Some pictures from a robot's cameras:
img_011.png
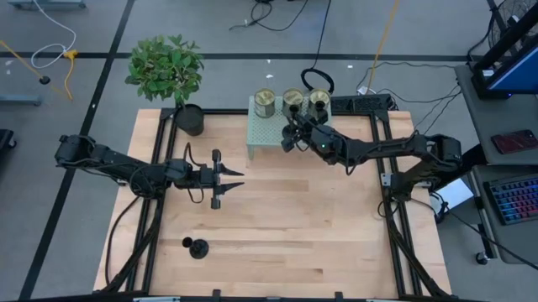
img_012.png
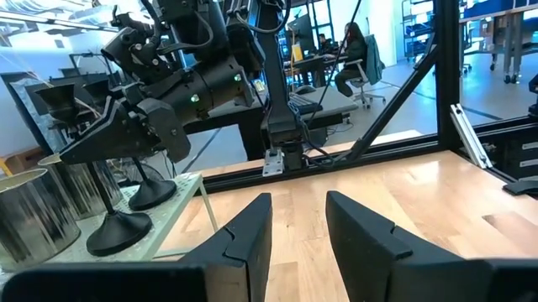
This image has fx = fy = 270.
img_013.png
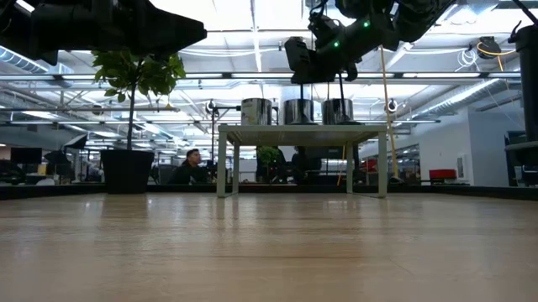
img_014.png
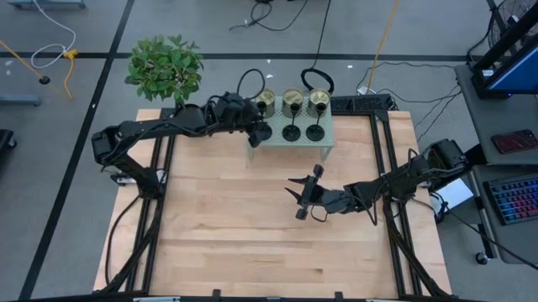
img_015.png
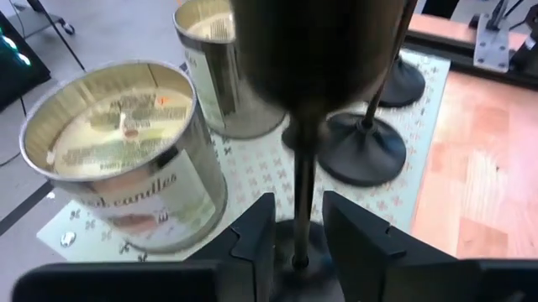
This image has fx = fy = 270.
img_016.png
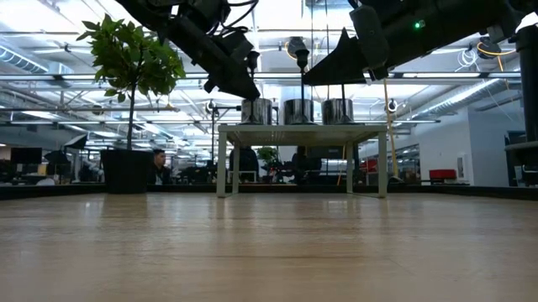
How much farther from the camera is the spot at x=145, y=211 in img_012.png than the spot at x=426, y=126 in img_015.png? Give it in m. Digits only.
0.152
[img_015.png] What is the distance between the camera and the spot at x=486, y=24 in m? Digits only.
0.470
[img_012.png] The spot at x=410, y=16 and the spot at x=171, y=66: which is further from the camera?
spot at x=410, y=16
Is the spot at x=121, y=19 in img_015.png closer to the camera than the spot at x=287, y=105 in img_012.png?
No.
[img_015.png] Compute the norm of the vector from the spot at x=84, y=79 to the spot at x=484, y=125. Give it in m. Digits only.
0.453
